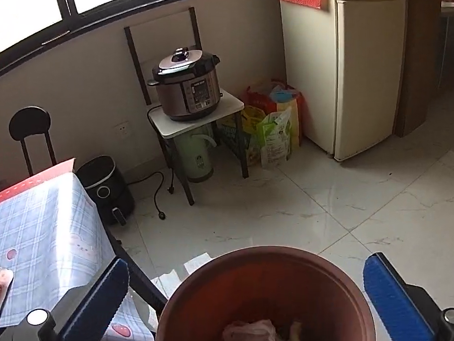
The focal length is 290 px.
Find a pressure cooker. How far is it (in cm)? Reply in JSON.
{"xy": [186, 83], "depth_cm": 109.6}
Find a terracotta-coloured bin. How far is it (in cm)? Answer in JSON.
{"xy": [285, 286], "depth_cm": 40.1}
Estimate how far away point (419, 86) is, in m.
1.469
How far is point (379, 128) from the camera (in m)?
1.520
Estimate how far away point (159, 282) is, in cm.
113.8
